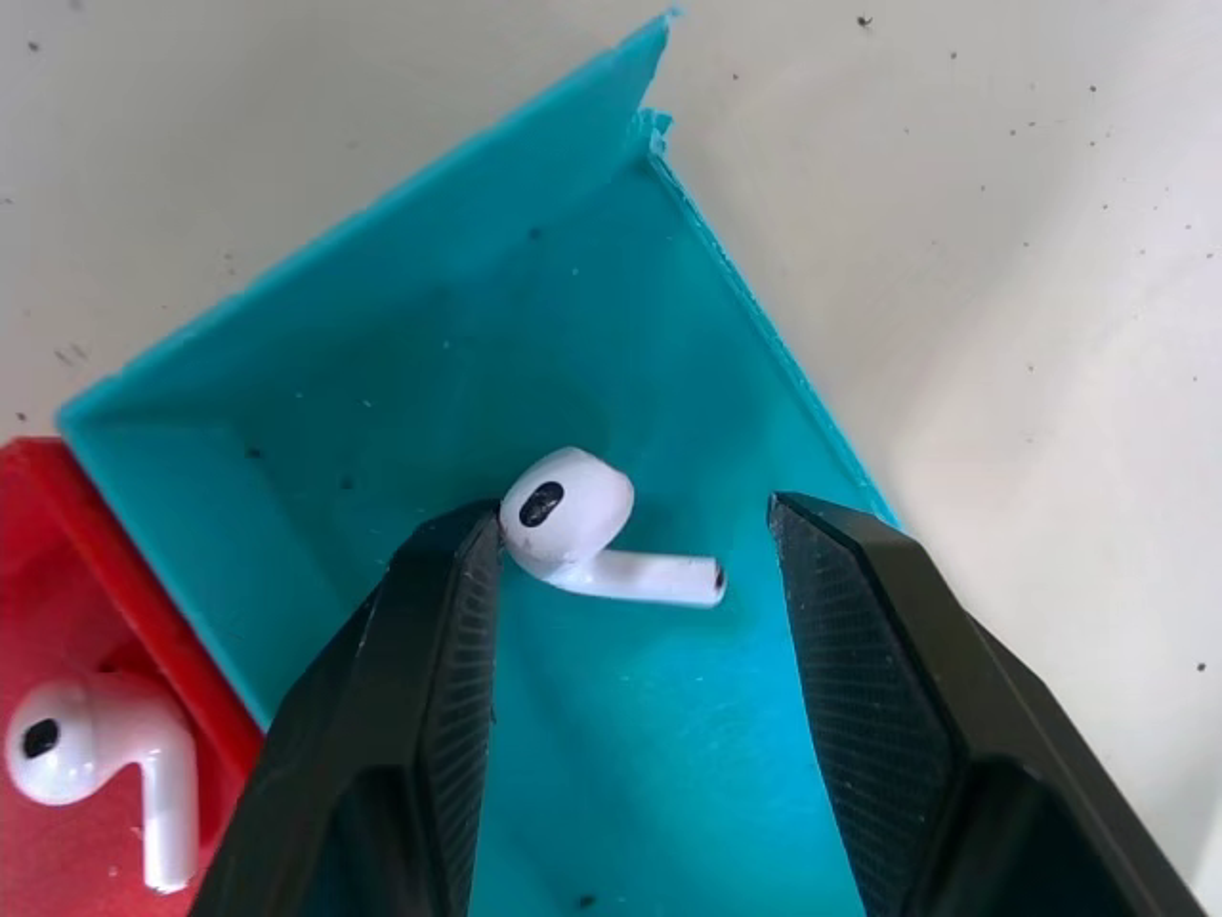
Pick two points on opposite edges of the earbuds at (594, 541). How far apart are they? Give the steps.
Real size ≈ 2.6 cm
Edge pixels: (524, 475), (660, 603)
Apparent size = √((660 - 524)² + (603 - 475)²) = 187 px
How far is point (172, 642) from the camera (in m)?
0.076
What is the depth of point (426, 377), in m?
0.107
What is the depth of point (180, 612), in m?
0.077
